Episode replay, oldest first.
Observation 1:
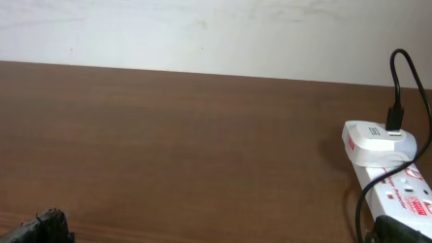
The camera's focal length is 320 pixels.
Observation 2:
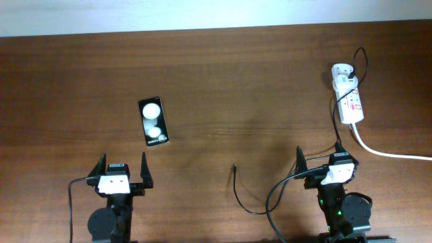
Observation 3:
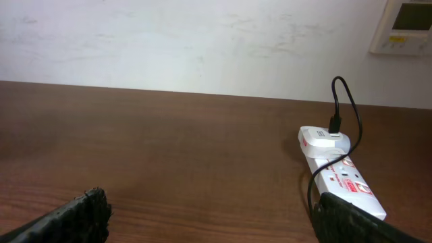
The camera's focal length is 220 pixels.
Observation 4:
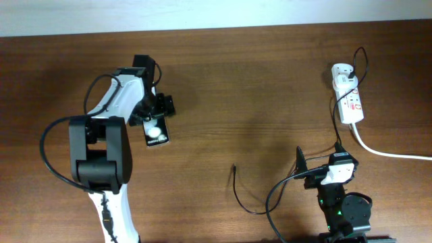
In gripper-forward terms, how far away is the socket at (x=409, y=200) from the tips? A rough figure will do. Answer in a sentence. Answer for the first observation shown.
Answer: Ignoring sideways offset, the socket at (x=409, y=200) is ahead of the fingertips along the tool axis by 172 millimeters.
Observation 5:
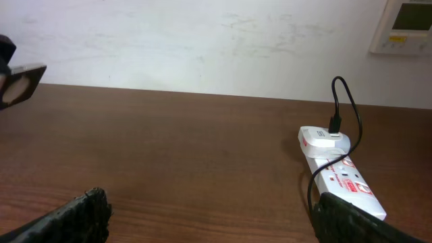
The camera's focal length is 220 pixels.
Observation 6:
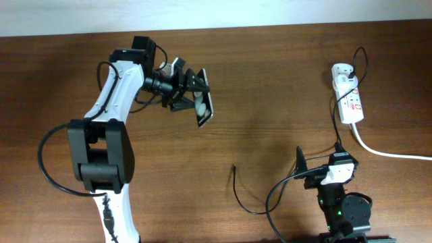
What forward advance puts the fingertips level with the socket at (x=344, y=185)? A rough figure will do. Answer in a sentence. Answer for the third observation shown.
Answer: The axial distance from the jaws to the socket at (x=344, y=185) is 164 millimeters.
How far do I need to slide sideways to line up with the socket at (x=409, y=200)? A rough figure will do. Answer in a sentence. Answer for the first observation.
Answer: The lateral move that lines the hand up with the socket at (x=409, y=200) is 182 millimeters right.
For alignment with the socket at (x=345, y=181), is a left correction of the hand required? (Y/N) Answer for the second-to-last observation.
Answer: N.
